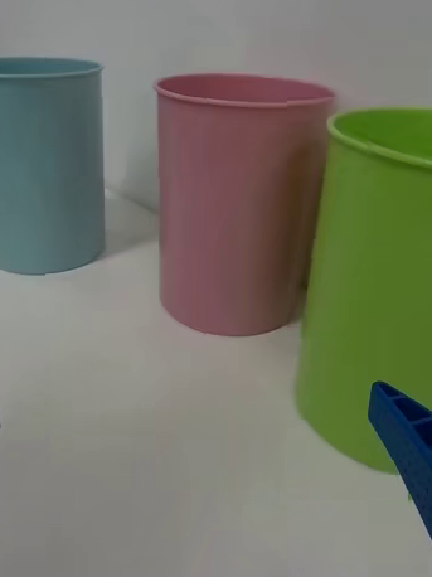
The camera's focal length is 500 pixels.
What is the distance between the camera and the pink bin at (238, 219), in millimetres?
Roughly 422 millimetres.
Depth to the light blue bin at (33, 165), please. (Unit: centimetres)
About 50 centimetres from the camera.
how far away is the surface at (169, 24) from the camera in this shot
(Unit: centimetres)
Close to 59 centimetres.
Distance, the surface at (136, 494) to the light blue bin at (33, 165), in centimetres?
Around 34 centimetres.
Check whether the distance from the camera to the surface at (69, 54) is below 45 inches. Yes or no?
Yes.
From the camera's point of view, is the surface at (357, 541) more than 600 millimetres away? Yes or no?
No.
